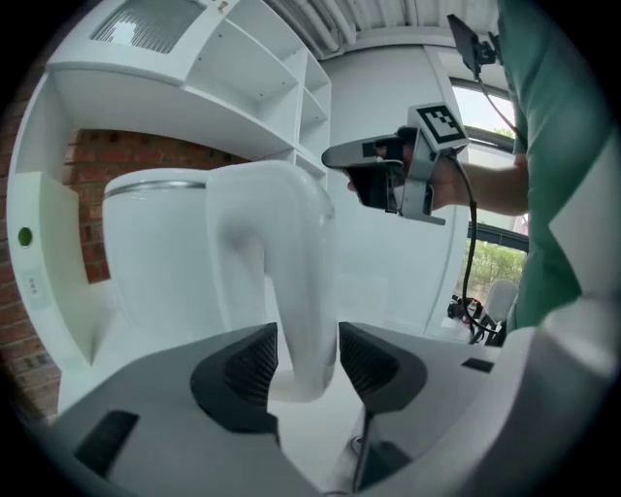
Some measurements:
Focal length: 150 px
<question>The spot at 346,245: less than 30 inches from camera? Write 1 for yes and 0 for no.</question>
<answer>0</answer>
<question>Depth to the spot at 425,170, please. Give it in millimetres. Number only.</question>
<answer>132</answer>
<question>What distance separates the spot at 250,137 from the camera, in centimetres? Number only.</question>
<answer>39.2</answer>
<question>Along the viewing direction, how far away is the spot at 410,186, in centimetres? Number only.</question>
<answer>15.0</answer>
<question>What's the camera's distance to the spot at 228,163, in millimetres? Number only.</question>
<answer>559</answer>
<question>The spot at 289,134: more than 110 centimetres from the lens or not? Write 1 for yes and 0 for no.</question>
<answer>0</answer>
